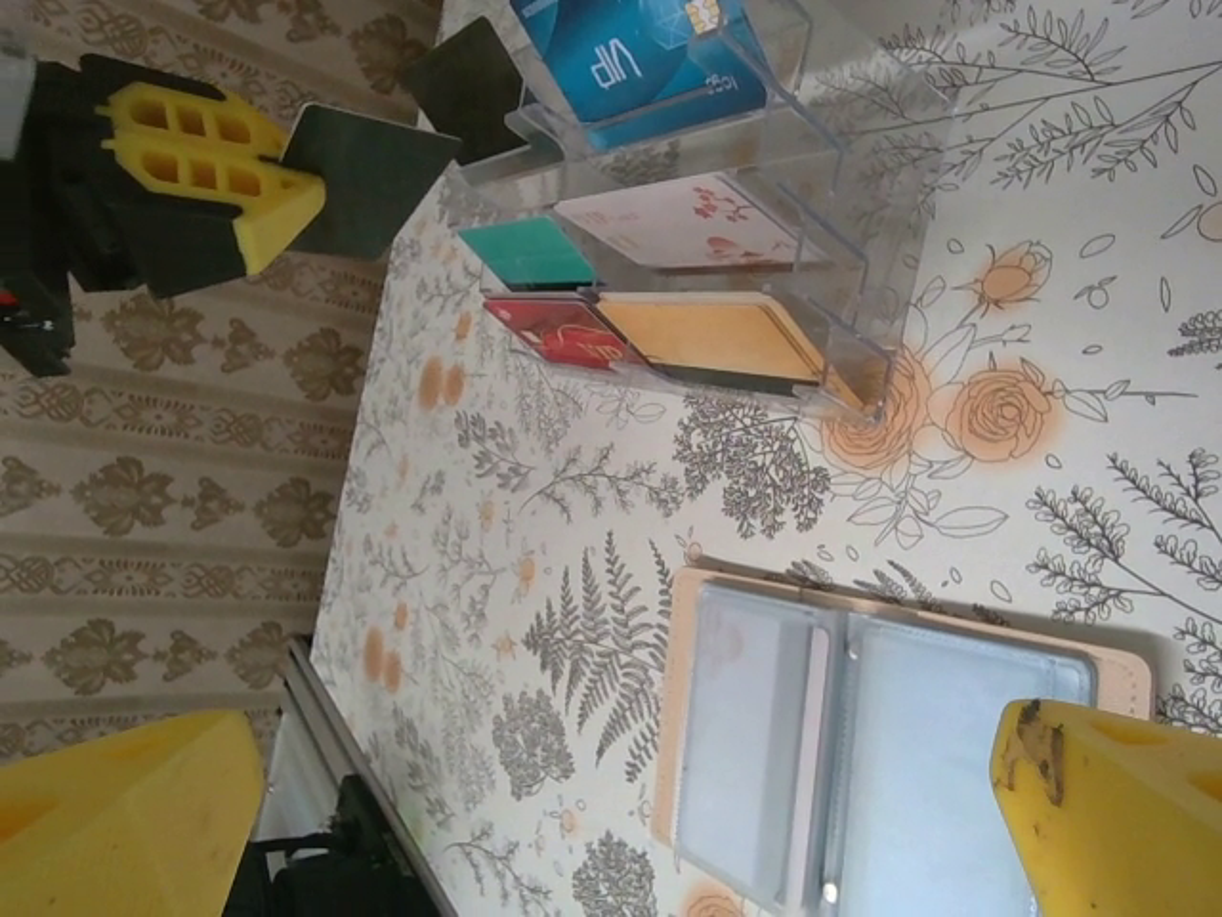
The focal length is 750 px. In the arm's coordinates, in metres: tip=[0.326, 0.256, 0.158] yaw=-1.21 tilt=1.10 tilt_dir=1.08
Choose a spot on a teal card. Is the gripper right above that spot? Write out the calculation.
Teal card: pixel (527, 253)
Where the gripper would land: (1096, 707)
Offset right in the image ≈ -0.161 m
Offset up in the image ≈ 0.182 m
Image right, in the arm's axes = (cos(yaw), sin(yaw)) = (cos(-1.21), sin(-1.21)) = (0.353, -0.936)
Image up, in the arm's axes = (-sin(yaw), cos(yaw)) = (0.936, 0.353)
Move = offset right × image right + offset up × image up = -0.161 × (0.353, -0.936) + 0.182 × (0.936, 0.353) = (0.114, 0.215) m
Target = tip + move = (0.326, 0.256) + (0.114, 0.215) = (0.440, 0.471) m
Length of the move = √(0.114² + 0.215²) = 0.243 m
Lined up (within 0.02 m)? 0.243 ≥ 0.02, so no
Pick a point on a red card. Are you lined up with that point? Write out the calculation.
Red card: pixel (562, 329)
Where the gripper would land: (1096, 707)
Offset right in the image ≈ -0.166 m
Offset up in the image ≈ 0.155 m
Image right, in the arm's axes = (cos(yaw), sin(yaw)) = (cos(-1.21), sin(-1.21)) = (0.353, -0.936)
Image up, in the arm's axes = (-sin(yaw), cos(yaw)) = (0.936, 0.353)
Move = offset right × image right + offset up × image up = -0.166 × (0.353, -0.936) + 0.155 × (0.936, 0.353) = (0.086, 0.210) m
Target = tip + move = (0.326, 0.256) + (0.086, 0.210) = (0.412, 0.466) m
Length of the move = √(0.086² + 0.210²) = 0.227 m
Lined up (within 0.02 m)? 0.227 ≥ 0.02, so no
